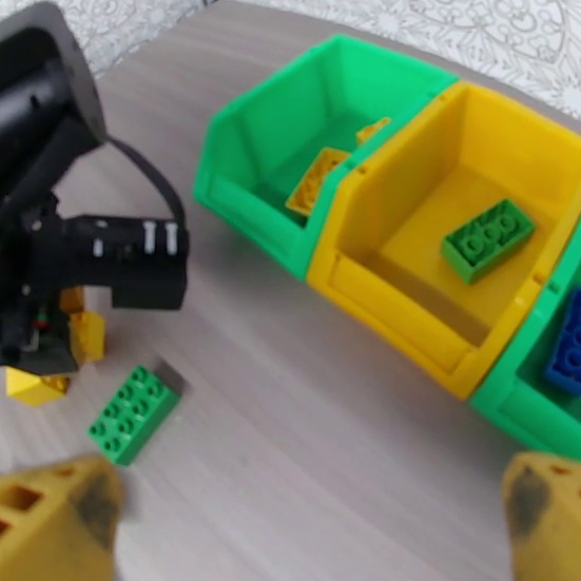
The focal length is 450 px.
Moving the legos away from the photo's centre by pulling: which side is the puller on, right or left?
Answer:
right
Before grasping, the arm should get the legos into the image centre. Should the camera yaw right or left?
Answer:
right
